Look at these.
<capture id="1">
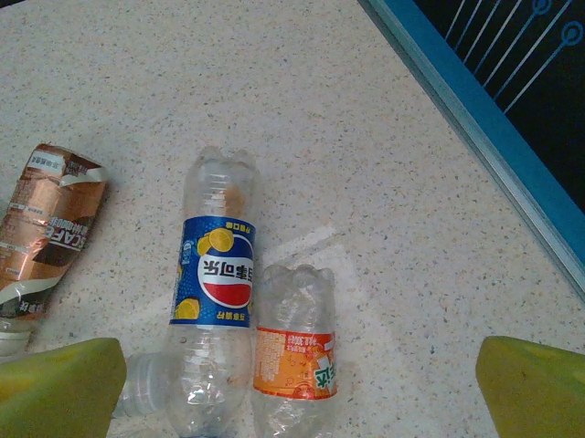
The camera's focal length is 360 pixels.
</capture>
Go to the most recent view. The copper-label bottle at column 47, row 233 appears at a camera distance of 0.273 m.
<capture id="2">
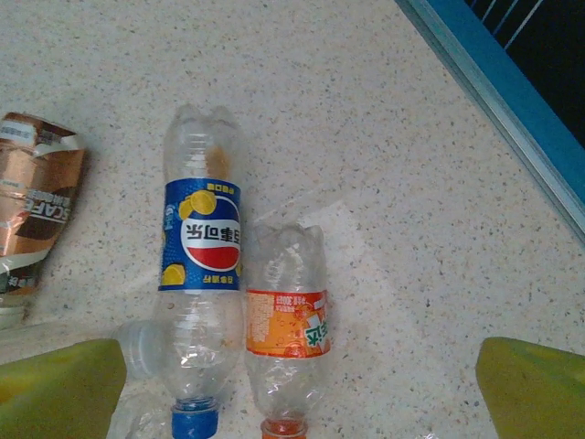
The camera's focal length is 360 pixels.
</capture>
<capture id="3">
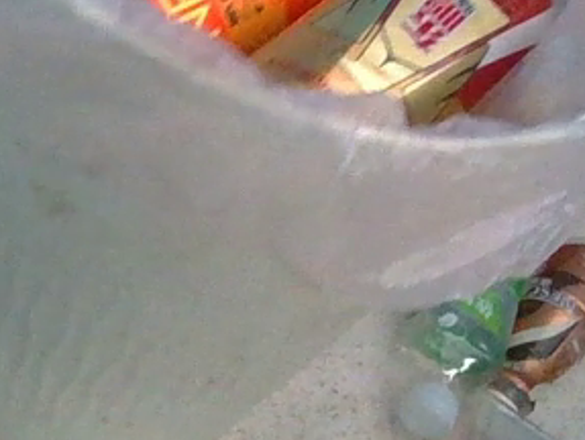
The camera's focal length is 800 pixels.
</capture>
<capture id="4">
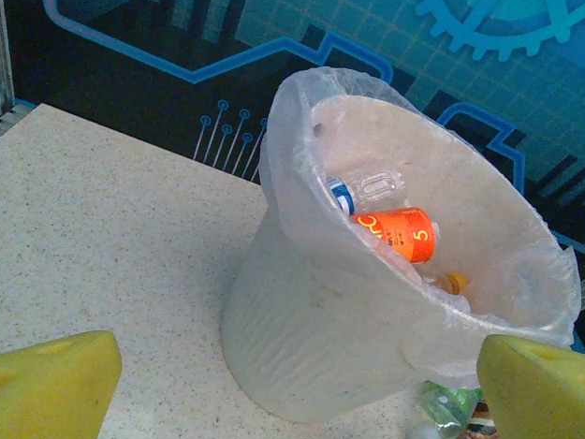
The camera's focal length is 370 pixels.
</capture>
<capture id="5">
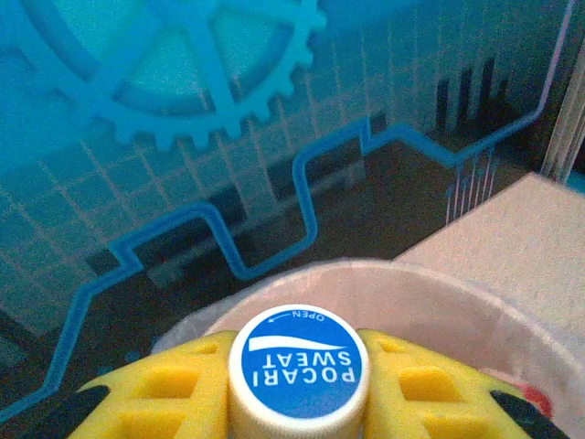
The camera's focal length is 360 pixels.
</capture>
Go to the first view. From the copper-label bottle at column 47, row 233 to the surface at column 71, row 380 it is 0.248 m.
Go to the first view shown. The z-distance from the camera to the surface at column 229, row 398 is 0.237 m.
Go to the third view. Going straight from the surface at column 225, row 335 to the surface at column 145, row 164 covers 0.094 m.
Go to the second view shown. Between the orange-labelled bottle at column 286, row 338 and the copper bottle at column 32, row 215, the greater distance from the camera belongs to the copper bottle.
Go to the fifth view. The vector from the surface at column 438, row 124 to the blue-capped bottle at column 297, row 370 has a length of 0.519 m.
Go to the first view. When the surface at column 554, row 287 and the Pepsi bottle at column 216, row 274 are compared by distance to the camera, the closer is the Pepsi bottle at column 216, row 274.
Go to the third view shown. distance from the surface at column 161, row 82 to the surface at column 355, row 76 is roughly 0.096 m
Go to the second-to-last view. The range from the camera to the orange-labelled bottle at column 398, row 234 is 0.337 m.
